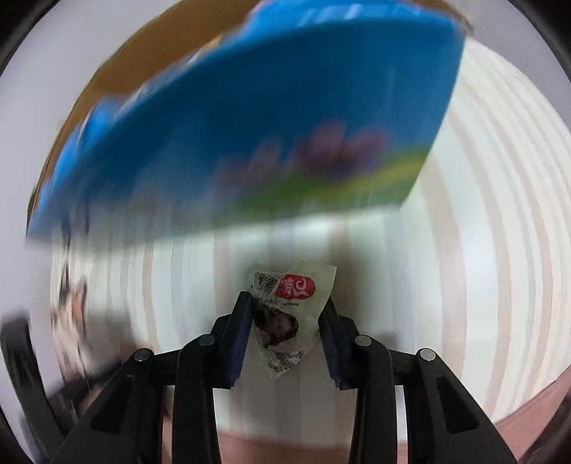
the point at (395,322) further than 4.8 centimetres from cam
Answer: yes
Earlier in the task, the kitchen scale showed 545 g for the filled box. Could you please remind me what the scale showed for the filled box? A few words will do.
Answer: It showed 545 g.
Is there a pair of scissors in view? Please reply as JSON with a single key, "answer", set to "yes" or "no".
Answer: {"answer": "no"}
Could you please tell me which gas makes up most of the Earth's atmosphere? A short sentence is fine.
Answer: Nitrogen makes up most of the Earth's atmosphere.
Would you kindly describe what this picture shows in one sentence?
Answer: A black two-fingered gripper is at a small wrapped item on a pale striped surface, with a blurry blue open box behind it.
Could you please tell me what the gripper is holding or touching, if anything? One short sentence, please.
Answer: It has a small pale green wrapped item with a red label between its fingertips.
